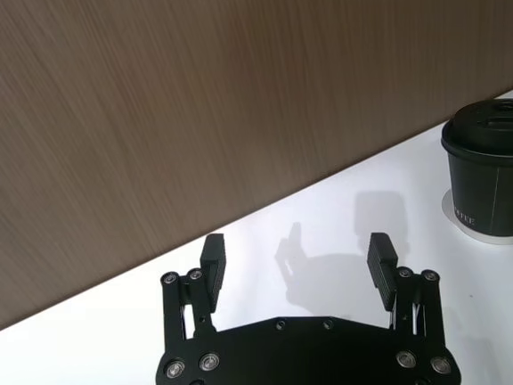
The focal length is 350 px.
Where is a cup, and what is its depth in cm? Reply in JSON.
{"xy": [505, 144], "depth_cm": 24.9}
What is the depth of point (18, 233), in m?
0.32
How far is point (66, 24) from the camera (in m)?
0.27
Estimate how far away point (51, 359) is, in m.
0.26
